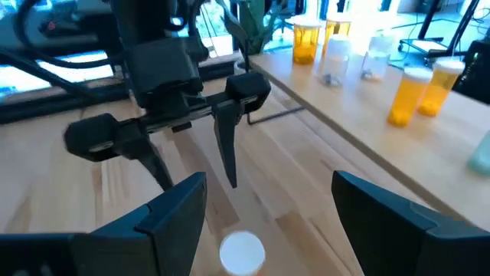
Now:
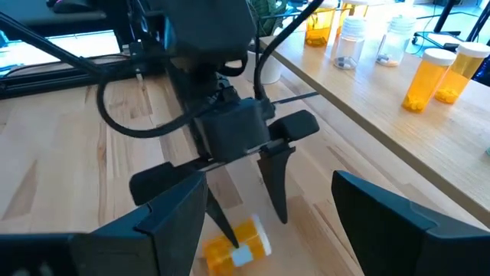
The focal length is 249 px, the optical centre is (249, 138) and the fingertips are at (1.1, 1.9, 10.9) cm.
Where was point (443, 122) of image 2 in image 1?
[426, 135]
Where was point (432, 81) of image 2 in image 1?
[414, 96]
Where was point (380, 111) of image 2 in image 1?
[366, 126]
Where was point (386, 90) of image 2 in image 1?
[371, 105]
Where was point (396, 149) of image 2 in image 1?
[383, 164]
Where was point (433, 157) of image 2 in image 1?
[418, 170]
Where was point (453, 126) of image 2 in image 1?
[436, 138]
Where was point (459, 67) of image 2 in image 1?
[438, 82]
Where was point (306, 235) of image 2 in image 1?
[303, 250]
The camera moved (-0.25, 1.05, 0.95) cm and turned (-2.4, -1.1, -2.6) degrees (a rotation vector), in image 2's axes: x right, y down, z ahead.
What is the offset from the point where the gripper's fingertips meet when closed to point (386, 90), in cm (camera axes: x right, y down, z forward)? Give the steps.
In image 1: (371, 105)
Lens distortion: small
Corrected for the turn = (371, 105) rotated by (2.4, 1.1, 2.6) degrees = (379, 100)
Parallax in y = 100 - 90 = 10 px
Pixels from centre = 100 - 138 = -38 px
Depth = (focal length * move down - pixels from centre * move ahead) / parallax = (249 * 1.05 - (-38) * 0.95) / 10 = (261.45 - (-36.1)) / 10 = 297.55 / 10 = 29.8 cm
Right of the camera ≈ 16.6 cm
Down from the camera ≈ -5.7 cm
Offset = (right, down, depth) - fingertips = (16.6, -5.7, 29.8) - (1.1, 1.9, 10.9) = (15.5, -7.6, 18.9) cm
If I closed now, would that point be between the fingertips? no
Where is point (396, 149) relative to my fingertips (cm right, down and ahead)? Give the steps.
In image 1: (383, 164)
Lens distortion: small
Corrected for the turn = (383, 164) rotated by (2.4, 1.1, 2.6) degrees = (388, 160)
Parallax in y = 160 - 149 = 11 px
Pixels from centre = 160 - 138 = 22 px
Depth = (focal length * move down - pixels from centre * move ahead) / parallax = (249 * 1.05 - 22 * 0.95) / 11 = (261.45 - 20.9) / 11 = 240.55 / 11 = 21.9 cm
Right of the camera = (x - centre x) * depth / focal length = (396 - 249) * 21.9 / 249 = 12.9 cm
Down from the camera = (y - centre y) * depth / focal length = (149 - 138) * 21.9 / 249 = 1.0 cm
Offset = (right, down, depth) - fingertips = (12.9, 1.0, 21.9) - (1.1, 1.9, 10.9) = (11.8, -0.9, 11.0) cm
If I closed now, would that point be between the fingertips? no
